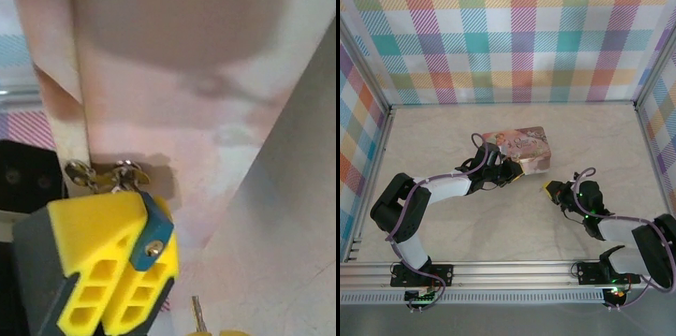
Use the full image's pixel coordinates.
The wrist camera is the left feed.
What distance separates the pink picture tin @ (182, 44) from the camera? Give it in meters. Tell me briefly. I'd estimate 0.126 m.
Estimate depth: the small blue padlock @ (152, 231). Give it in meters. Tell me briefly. Approximately 0.164 m.
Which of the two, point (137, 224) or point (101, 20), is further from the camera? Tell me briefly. That's point (137, 224).
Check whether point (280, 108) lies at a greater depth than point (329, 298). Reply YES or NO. NO
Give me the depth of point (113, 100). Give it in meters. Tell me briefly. It's roughly 0.147 m from the lens.
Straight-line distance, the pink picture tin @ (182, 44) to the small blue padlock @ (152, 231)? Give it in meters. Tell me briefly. My estimate is 0.073 m.
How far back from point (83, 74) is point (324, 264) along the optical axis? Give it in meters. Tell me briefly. Looks like 0.081 m.
